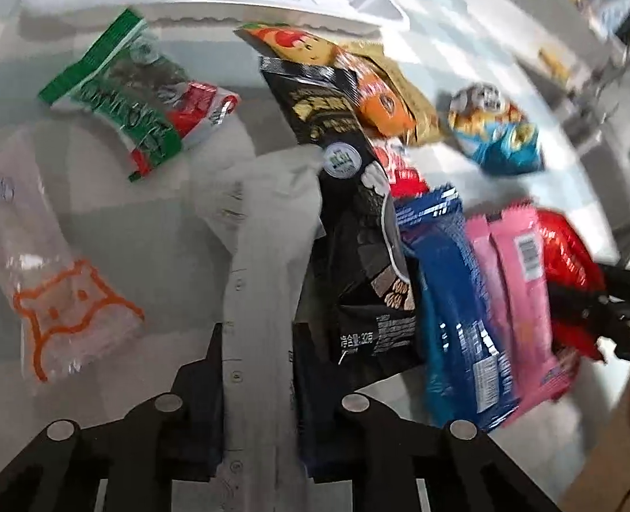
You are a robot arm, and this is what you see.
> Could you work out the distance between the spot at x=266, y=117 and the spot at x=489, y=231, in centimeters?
15.1
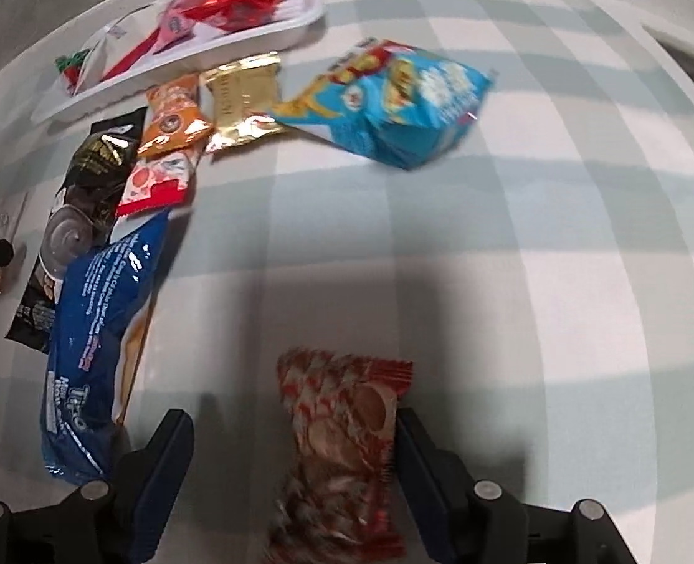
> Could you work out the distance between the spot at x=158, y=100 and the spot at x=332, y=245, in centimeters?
16.4
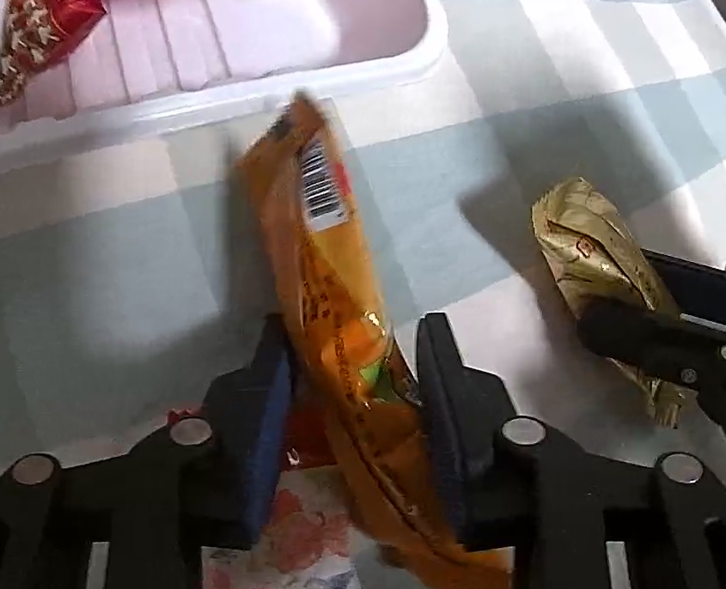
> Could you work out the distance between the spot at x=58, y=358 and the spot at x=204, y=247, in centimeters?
5.2
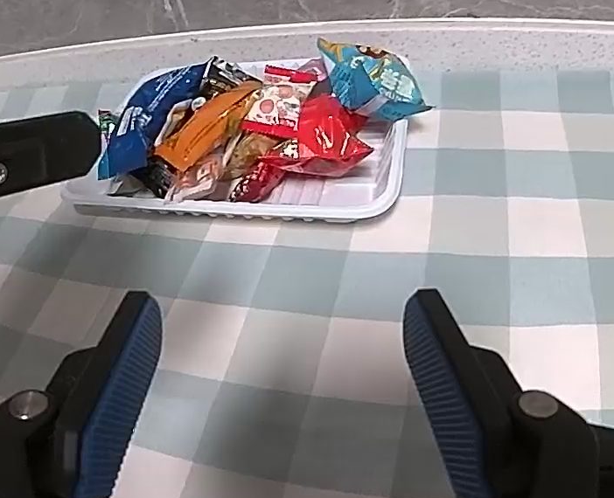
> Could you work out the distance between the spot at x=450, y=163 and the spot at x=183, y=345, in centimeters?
23.2
